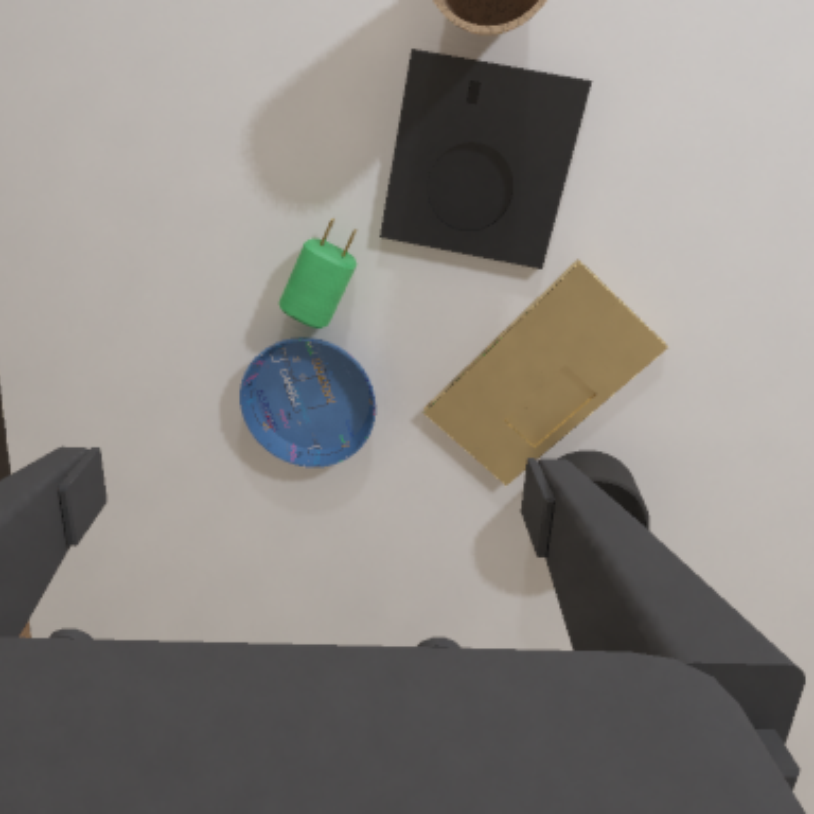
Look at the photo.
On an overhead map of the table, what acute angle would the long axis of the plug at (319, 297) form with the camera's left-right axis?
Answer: 63 degrees
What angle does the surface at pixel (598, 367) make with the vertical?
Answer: 90 degrees
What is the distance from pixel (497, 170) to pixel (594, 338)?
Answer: 4 inches
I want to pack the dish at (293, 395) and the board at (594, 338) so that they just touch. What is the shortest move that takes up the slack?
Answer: 1 inch
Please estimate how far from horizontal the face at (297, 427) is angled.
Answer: 0 degrees
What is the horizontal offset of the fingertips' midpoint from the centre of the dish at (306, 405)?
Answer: 4 inches
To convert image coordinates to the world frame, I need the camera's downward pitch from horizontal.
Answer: 67 degrees
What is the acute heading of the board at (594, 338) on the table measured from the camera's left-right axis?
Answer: 48 degrees
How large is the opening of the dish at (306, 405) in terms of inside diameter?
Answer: 3 inches
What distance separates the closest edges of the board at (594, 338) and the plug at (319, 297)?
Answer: 3 inches
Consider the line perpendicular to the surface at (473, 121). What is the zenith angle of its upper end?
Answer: 0 degrees
